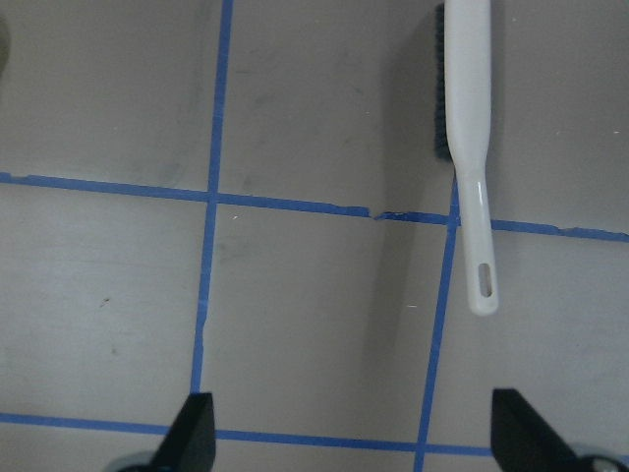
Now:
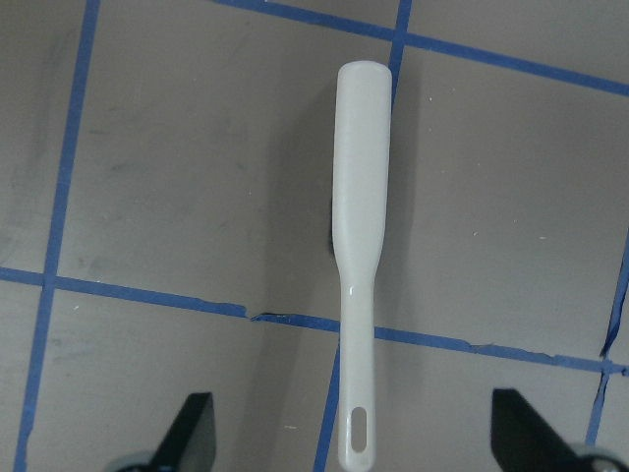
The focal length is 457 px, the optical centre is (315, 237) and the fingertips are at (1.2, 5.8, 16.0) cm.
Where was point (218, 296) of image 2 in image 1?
[347, 201]
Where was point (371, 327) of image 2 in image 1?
[487, 203]
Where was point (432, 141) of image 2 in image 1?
[517, 55]
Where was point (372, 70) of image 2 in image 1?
out of view
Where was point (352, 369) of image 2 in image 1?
[474, 236]
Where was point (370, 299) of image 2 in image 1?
[483, 180]
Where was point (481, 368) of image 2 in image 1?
[569, 248]
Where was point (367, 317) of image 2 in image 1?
[482, 194]
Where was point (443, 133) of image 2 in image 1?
[526, 48]
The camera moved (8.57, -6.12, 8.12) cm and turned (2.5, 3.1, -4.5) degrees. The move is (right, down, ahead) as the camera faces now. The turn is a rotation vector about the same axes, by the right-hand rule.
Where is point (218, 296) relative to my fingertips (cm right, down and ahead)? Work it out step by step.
Same point in image 1: (347, 201)
Lens distortion: small
Without the rotation = (347, 201) rotated by (-2.5, -3.1, 4.5) degrees = (324, 223)
Shift in x = 324 - 218 = 106 px
Pixels from centre = 324 - 315 = 9 px
Depth = (focal length * move right - pixels from centre * move ahead) / shift = (457 * 8.57 - 9 * 8.12) / 106 = (3916.49 - 73.08) / 106 = 3843.41 / 106 = 36.3 cm
Right of the camera = (x - centre x) * depth / focal length = (218 - 315) * 36.3 / 457 = -7.7 cm
Down from the camera = (y - centre y) * depth / focal length = (296 - 237) * 36.3 / 457 = 4.7 cm
From the fingertips = (right, down, depth) - fingertips = (-7.7, 4.7, 36.3) - (1.2, 5.8, 16.0) = (-8.9, -1.1, 20.3) cm
Between the fingers? no
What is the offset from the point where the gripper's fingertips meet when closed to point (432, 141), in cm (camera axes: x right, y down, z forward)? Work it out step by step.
Same point in image 1: (517, 55)
Lens distortion: small
Without the rotation = (517, 55) rotated by (-2.5, -3.1, 4.5) degrees = (498, 96)
Shift in x = 498 - 432 = 66 px
Pixels from centre = 498 - 315 = 183 px
Depth = (focal length * move right - pixels from centre * move ahead) / shift = (457 * 8.57 - 183 * 8.12) / 66 = (3916.49 - 1485.96) / 66 = 2430.53 / 66 = 36.8 cm
Right of the camera = (x - centre x) * depth / focal length = (432 - 315) * 36.8 / 457 = 9.4 cm
Down from the camera = (y - centre y) * depth / focal length = (141 - 237) * 36.8 / 457 = -7.7 cm
From the fingertips = (right, down, depth) - fingertips = (9.4, -7.7, 36.8) - (1.2, 5.8, 16.0) = (8.2, -13.5, 20.8) cm
Between the fingers? no
